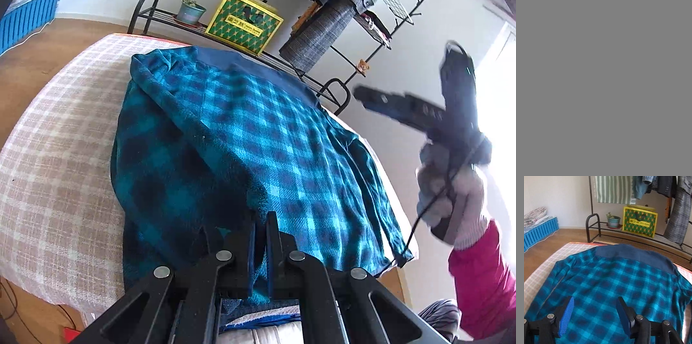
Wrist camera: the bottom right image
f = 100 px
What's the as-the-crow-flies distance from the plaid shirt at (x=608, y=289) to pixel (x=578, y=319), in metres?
approx 0.140 m

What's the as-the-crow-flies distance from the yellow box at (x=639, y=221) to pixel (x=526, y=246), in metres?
approx 1.761 m

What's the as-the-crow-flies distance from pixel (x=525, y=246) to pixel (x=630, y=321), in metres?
approx 1.861 m

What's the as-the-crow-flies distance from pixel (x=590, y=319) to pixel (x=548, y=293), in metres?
approx 0.198 m

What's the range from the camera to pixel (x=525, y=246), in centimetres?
Around 121.2 cm.

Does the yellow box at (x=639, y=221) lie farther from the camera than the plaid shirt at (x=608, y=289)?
Yes

